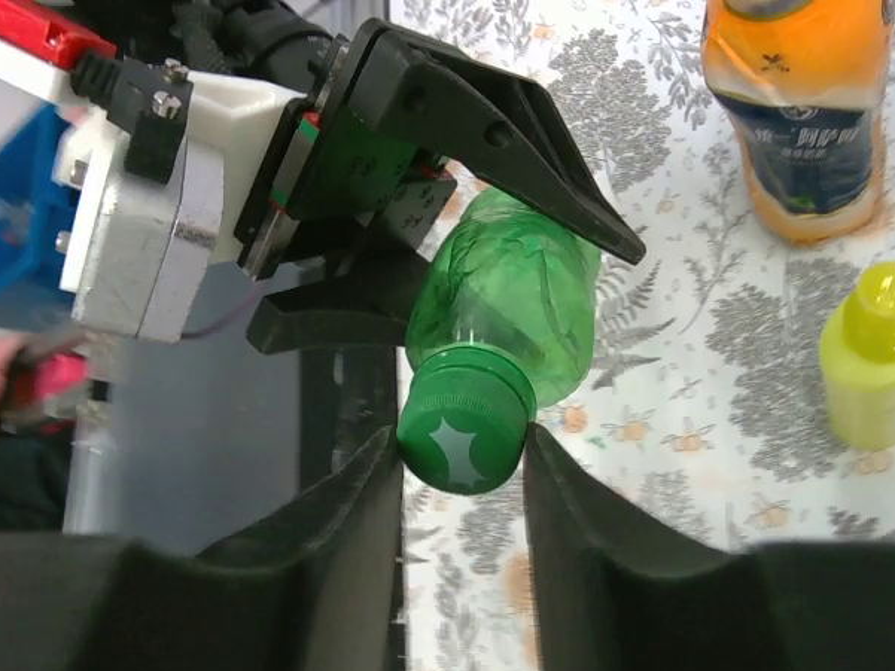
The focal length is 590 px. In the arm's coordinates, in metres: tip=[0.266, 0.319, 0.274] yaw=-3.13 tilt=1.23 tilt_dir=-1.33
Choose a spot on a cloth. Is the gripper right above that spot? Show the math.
Cloth: pixel (702, 424)
Spot straight below the gripper: (464, 438)
Error right in the image ≈ 0.009 m
Error up in the image ≈ 0.045 m
Image right, in the arm's axes = (cos(yaw), sin(yaw)) = (cos(-3.13), sin(-3.13)) = (-1.000, -0.012)
Image up, in the arm's axes = (-sin(yaw), cos(yaw)) = (0.012, -1.000)
Move = error right · image right + error up · image up = 0.009 · (-1.000, -0.012) + 0.045 · (0.012, -1.000) = (-0.008, -0.045) m
New position = tip + move = (0.266, 0.319) + (-0.008, -0.045) = (0.258, 0.274) m
Length of the move = √((-0.008)² + (-0.045)²) = 0.046 m
Lined up (within 0.02 m)? 0.046 ≥ 0.02, so no
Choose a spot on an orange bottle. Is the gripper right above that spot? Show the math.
Orange bottle: pixel (794, 67)
Spot straight below the gripper: (464, 438)
Error right in the image ≈ 0.088 m
Error up in the image ≈ 0.134 m
Image right, in the arm's axes = (cos(yaw), sin(yaw)) = (cos(-3.13), sin(-3.13)) = (-1.000, -0.012)
Image up, in the arm's axes = (-sin(yaw), cos(yaw)) = (0.012, -1.000)
Move = error right · image right + error up · image up = 0.088 · (-1.000, -0.012) + 0.134 · (0.012, -1.000) = (-0.086, -0.135) m
New position = tip + move = (0.266, 0.319) + (-0.086, -0.135) = (0.180, 0.184) m
Length of the move = √((-0.086)² + (-0.135)²) = 0.160 m
Lined up (within 0.02 m)? 0.160 ≥ 0.02, so no
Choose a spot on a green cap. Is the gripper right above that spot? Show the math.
Green cap: pixel (471, 405)
Spot straight below the gripper: (464, 438)
Error right in the image ≈ 0.012 m
Error up in the image ≈ 0.005 m
Image right, in the arm's axes = (cos(yaw), sin(yaw)) = (cos(-3.13), sin(-3.13)) = (-1.000, -0.012)
Image up, in the arm's axes = (-sin(yaw), cos(yaw)) = (0.012, -1.000)
Move = error right · image right + error up · image up = 0.012 · (-1.000, -0.012) + 0.005 · (0.012, -1.000) = (-0.012, -0.005) m
New position = tip + move = (0.266, 0.319) + (-0.012, -0.005) = (0.254, 0.314) m
Length of the move = √((-0.012)² + (-0.005)²) = 0.013 m
Lined up (within 0.02 m)? 0.013 < 0.02, so yes
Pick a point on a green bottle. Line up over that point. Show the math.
Green bottle: pixel (501, 338)
Spot straight below the gripper: (464, 438)
Error right in the image ≈ 0.004 m
Error up in the image ≈ 0.030 m
Image right, in the arm's axes = (cos(yaw), sin(yaw)) = (cos(-3.13), sin(-3.13)) = (-1.000, -0.012)
Image up, in the arm's axes = (-sin(yaw), cos(yaw)) = (0.012, -1.000)
Move = error right · image right + error up · image up = 0.004 · (-1.000, -0.012) + 0.030 · (0.012, -1.000) = (-0.004, -0.030) m
New position = tip + move = (0.266, 0.319) + (-0.004, -0.030) = (0.262, 0.289) m
Length of the move = √((-0.004)² + (-0.030)²) = 0.030 m
Lined up before the move (within 0.02 m)? 0.030 ≥ 0.02, so no
